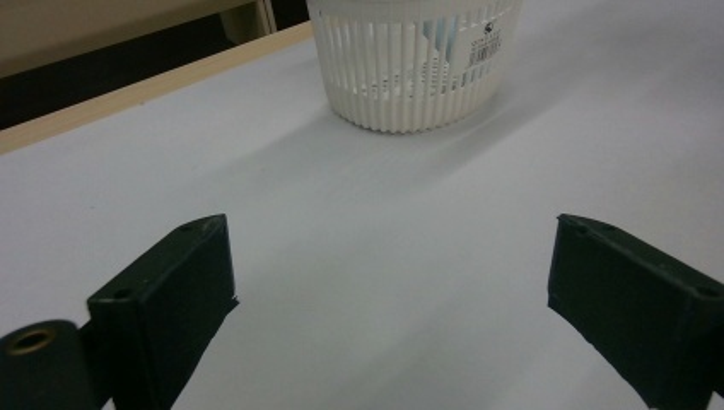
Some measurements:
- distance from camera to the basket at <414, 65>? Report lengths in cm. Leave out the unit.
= 24.4
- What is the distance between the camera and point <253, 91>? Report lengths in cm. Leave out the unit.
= 34.4
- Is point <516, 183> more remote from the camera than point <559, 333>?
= Yes
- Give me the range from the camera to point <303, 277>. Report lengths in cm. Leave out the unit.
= 19.9
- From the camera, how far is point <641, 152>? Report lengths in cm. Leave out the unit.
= 25.7
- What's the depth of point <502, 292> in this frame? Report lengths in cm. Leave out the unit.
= 18.7
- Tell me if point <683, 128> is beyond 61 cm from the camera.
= No
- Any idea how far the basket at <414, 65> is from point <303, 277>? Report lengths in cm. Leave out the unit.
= 15.4
